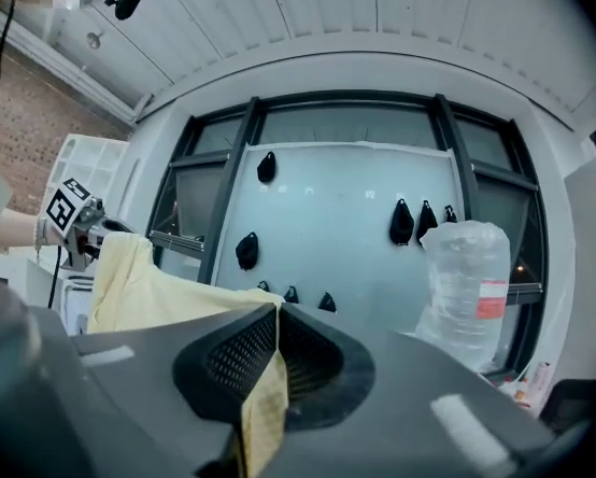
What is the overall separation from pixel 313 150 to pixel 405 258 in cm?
94.5

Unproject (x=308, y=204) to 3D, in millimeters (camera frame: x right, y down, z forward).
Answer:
(69, -227, 1049)

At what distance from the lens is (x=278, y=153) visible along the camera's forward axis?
115.8 cm

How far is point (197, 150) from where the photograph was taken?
1526 millimetres

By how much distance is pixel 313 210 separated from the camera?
3.394ft

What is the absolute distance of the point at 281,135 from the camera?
1.27 meters

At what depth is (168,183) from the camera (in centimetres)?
133.6

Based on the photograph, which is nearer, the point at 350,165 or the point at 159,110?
the point at 350,165

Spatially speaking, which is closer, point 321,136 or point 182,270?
point 321,136

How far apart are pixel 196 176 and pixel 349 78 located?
167.2 cm

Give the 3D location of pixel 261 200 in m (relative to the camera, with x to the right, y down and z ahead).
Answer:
(-0.257, -0.273, 1.124)

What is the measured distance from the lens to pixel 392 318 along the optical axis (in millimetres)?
851

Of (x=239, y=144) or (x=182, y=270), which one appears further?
(x=182, y=270)

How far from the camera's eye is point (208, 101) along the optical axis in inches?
48.52

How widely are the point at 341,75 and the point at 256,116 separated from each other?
2.740ft

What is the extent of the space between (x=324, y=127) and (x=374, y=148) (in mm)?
475

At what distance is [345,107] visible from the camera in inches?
46.08

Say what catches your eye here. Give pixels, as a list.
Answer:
- cloth (261, 410)
